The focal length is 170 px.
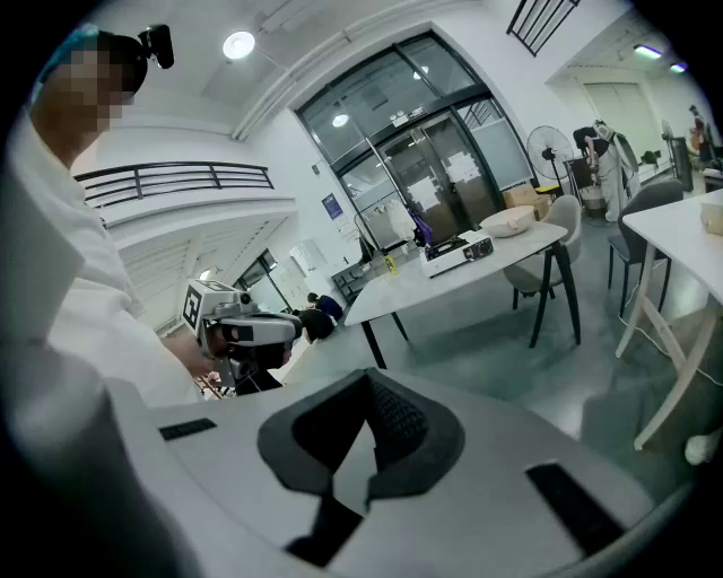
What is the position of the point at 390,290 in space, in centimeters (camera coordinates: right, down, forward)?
(13.7, 1.4, 95.2)

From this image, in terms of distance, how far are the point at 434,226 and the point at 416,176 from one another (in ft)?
3.27

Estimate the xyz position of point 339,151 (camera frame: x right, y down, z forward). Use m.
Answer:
(-0.552, -2.852, 2.996)

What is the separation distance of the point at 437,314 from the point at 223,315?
6.117ft

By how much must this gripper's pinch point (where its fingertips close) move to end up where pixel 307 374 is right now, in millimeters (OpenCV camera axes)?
(-753, 1074, 1933)

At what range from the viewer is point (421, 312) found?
6.479ft

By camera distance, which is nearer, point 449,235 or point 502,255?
point 502,255

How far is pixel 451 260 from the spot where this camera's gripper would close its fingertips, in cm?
74.7

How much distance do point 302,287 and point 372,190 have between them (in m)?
2.52

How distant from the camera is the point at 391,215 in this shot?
2974 millimetres

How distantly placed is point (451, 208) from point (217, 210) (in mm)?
3887

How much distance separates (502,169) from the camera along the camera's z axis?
2.25 metres

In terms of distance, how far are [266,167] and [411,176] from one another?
316.6cm

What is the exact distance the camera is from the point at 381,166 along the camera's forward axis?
2864 mm

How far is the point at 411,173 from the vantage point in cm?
276.6

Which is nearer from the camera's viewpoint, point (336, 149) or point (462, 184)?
point (462, 184)

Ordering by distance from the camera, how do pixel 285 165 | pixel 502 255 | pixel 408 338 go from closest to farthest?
1. pixel 502 255
2. pixel 408 338
3. pixel 285 165

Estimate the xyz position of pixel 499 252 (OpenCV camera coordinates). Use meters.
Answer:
(0.577, -0.155, 0.620)

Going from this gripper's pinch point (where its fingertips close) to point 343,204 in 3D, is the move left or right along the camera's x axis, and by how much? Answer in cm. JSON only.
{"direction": "left", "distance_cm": 41.3}

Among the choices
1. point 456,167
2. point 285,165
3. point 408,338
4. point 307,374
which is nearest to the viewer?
point 408,338

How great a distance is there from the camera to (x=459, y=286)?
0.59 metres

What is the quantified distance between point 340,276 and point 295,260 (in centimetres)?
104.6

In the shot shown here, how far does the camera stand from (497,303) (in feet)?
4.39

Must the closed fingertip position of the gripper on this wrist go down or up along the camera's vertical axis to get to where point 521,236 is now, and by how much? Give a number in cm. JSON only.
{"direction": "up", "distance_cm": 29.8}

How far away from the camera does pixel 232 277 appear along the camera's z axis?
4.70 meters

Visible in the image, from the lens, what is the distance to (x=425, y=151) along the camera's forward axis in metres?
2.53

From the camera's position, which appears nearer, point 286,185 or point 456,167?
point 456,167
